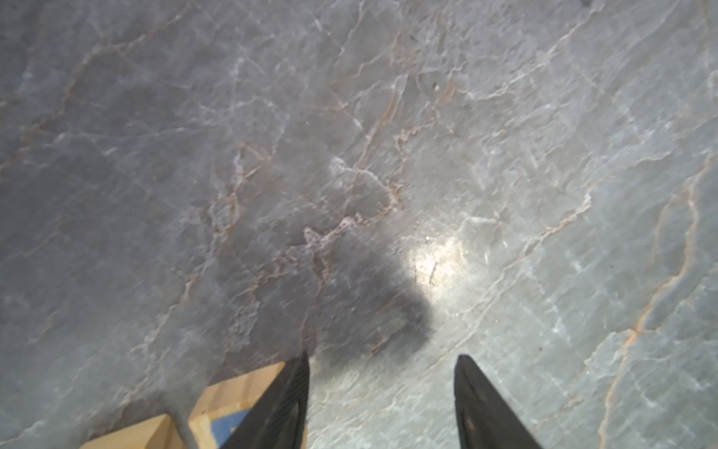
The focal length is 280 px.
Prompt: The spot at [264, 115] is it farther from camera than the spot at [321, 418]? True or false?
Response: False.

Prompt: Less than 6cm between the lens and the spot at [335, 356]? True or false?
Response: False.

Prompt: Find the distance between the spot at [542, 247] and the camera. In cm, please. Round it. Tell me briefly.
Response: Looks like 11cm.

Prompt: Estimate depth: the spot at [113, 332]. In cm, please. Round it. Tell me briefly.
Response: Roughly 10cm from the viewpoint.

